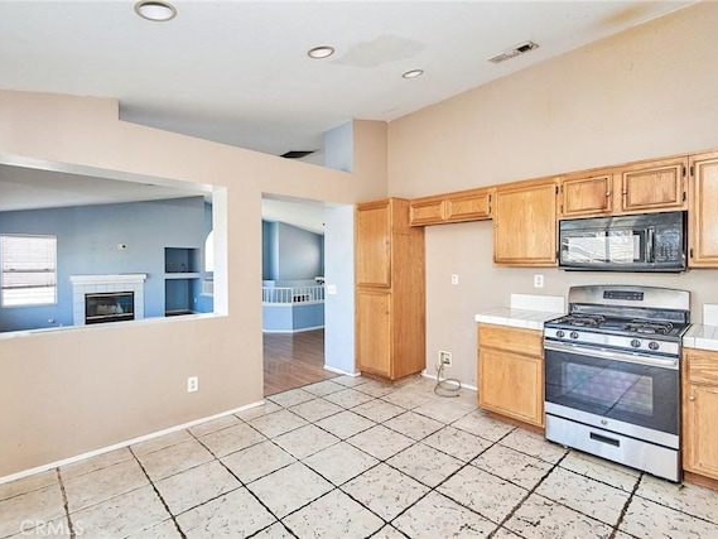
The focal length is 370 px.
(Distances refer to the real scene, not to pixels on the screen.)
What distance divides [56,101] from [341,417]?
10.7 ft

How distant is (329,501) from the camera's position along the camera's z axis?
2.16 metres

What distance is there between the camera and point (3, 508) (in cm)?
208

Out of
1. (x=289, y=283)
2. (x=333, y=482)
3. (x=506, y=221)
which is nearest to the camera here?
(x=333, y=482)

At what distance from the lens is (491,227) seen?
3816 mm

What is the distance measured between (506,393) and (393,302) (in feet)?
4.77

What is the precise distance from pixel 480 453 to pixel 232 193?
2972 mm

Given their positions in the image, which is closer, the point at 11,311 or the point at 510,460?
the point at 510,460

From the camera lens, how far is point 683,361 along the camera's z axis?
2296 millimetres

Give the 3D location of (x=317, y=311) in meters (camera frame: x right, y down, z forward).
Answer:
(-0.94, 0.93, 8.23)

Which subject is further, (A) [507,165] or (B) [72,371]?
(A) [507,165]

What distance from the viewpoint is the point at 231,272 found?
11.2 ft

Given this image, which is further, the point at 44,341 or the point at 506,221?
the point at 506,221

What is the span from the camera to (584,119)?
3.20 metres

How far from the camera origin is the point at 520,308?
357cm

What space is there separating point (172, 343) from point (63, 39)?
2181mm

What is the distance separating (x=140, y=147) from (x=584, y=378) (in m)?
3.75

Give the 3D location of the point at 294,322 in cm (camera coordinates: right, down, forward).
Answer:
(-136, 111, 772)

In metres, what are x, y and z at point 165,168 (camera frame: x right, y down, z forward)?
(-1.60, -0.83, 3.02)

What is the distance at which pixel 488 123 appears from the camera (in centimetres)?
383

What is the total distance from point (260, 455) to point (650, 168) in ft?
11.2

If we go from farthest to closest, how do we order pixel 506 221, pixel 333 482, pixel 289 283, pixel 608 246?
pixel 289 283, pixel 506 221, pixel 608 246, pixel 333 482

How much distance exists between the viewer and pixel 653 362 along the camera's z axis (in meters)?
2.37
